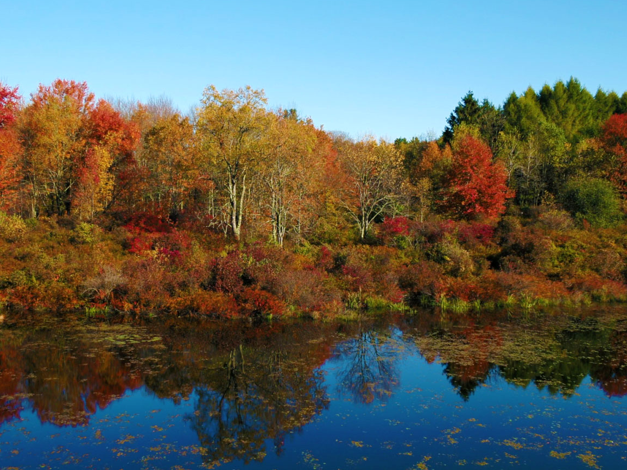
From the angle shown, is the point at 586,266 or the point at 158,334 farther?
the point at 586,266

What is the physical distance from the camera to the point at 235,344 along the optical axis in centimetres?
1894

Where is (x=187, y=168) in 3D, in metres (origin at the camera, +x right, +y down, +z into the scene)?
(-7.95, -4.19, 32.62)

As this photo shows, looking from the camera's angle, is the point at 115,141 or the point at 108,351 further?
the point at 115,141

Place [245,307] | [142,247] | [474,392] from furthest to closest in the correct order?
[142,247], [245,307], [474,392]

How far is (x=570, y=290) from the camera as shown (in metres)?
28.8

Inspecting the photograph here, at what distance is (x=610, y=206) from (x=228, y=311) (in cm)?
2864

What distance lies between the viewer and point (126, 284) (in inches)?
958

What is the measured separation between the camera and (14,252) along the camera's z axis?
2744cm

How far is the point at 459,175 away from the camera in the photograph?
3863 cm

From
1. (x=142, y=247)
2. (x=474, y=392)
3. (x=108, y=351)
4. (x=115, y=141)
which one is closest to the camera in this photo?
(x=474, y=392)

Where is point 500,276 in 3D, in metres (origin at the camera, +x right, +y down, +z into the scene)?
(9.65, 2.15, 27.98)

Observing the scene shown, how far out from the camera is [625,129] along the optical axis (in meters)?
43.3

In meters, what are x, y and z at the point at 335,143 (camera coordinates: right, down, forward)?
(2.53, -10.97, 62.84)

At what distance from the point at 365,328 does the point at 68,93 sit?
3328cm

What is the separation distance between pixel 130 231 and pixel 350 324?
15357mm

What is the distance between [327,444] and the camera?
36.0ft

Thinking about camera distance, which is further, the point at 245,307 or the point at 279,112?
the point at 279,112

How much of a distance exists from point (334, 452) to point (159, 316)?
15.2 m

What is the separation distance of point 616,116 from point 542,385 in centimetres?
3866

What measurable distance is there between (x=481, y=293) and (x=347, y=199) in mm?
14261

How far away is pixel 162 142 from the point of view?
35.7m

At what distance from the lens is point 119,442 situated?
1067 cm
